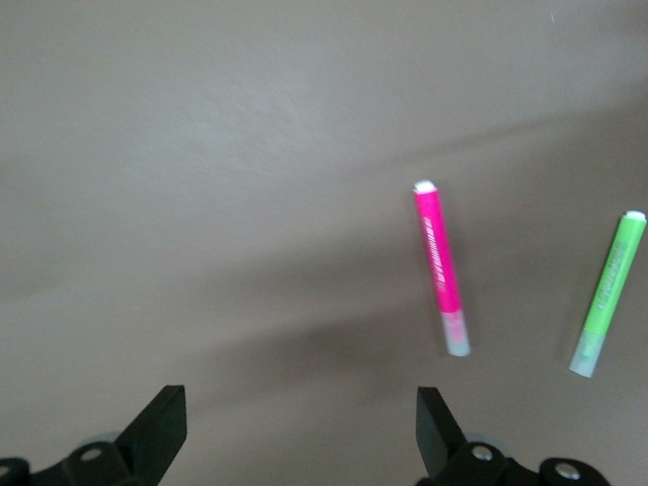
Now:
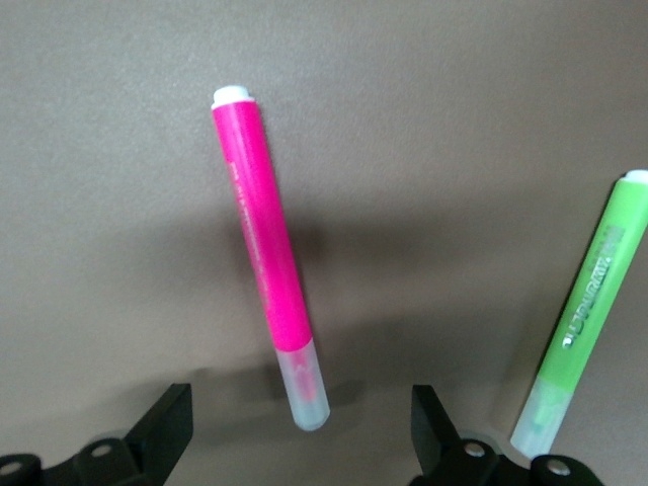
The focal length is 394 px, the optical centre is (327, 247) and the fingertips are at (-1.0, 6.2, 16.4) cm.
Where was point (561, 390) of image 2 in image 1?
[598, 335]
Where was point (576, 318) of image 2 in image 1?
[604, 293]
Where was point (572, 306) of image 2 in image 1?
[601, 286]
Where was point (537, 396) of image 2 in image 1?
[583, 339]
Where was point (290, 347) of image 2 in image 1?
[450, 310]
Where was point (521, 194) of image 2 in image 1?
[568, 225]
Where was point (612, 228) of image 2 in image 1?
[620, 243]
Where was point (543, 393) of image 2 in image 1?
[587, 337]
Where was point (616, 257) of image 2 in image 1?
[623, 259]
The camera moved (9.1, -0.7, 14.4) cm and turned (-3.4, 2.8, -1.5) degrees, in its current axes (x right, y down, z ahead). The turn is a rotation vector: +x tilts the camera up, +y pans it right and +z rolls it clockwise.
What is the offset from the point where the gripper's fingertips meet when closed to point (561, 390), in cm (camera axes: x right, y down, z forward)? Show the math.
Match in image 1: (598, 335)
Lens distortion: small
With the camera's turn undone = (598, 335) rotated by (3.4, -2.8, 1.5) degrees = (566, 315)
Parallax in y = 315 - 390 = -75 px
Pixels from centre = 315 - 247 = 68 px
Depth = (focal length · move down - pixels from centre · move ahead) / parallax = (394 · (-0.7) - 68 · 14.4) / (-75) = (-275.8 - 979.2) / (-75) = -1255 / (-75) = 16.7 cm
Right of the camera ≈ 10.0 cm
Down from the camera ≈ 6.2 cm
From the fingertips = (right, down, depth) - fingertips = (10.0, 6.2, 16.7) - (-1.0, 6.2, 16.4) = (11.0, 0.0, 0.3) cm
Between the fingers? no
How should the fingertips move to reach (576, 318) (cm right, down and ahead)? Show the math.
Match in image 1: (604, 293)
Lens distortion: small
With the camera's turn undone = (604, 293) rotated by (3.4, -2.8, 1.5) degrees = (574, 275)
Parallax in y = 275 - 318 = -43 px
Pixels from centre = 275 - 247 = 28 px
Depth = (focal length · move down - pixels from centre · move ahead) / parallax = (394 · (-0.7) - 28 · 14.4) / (-43) = (-275.8 - 403.2) / (-43) = -679 / (-43) = 15.8 cm
Right of the camera = (x - centre x) · depth / focal length = (576 - 327) · 15.8 / 394 = 10.0 cm
Down from the camera = (y - centre y) · depth / focal length = (318 - 247) · 15.8 / 394 = 2.8 cm
From the fingertips = (right, down, depth) - fingertips = (10.0, 2.8, 15.8) - (-1.0, 6.2, 16.4) = (11.0, -3.4, -0.6) cm
Between the fingers? no
